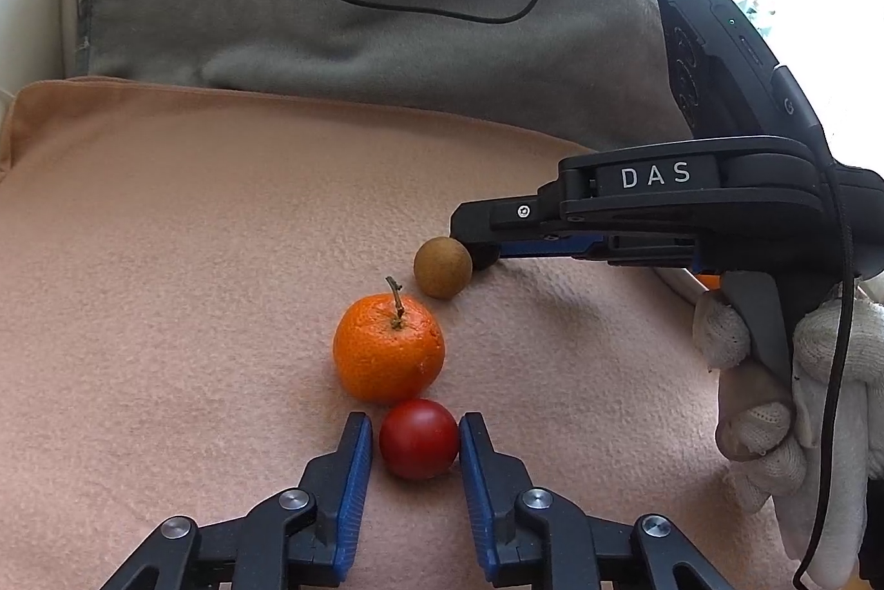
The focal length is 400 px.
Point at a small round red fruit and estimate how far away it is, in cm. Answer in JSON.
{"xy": [419, 439], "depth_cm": 10.9}
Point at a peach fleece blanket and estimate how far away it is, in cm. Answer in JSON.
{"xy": [134, 313], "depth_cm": 12.3}
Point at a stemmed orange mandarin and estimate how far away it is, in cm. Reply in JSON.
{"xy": [388, 349], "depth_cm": 11.7}
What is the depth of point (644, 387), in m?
0.168
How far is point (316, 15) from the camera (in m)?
0.198
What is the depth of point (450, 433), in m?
0.114
